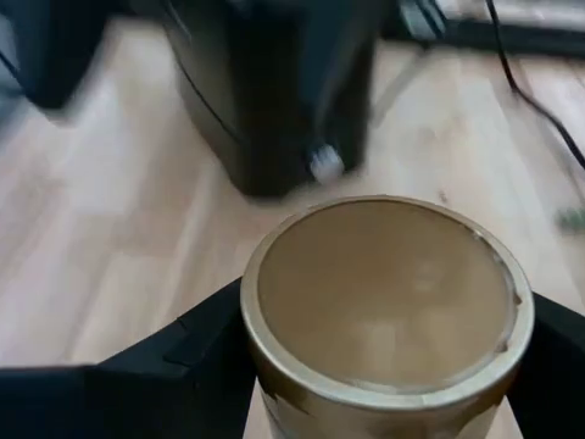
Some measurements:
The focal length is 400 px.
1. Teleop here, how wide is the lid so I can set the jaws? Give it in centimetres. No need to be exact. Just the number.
6
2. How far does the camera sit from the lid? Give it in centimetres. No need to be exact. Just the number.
9
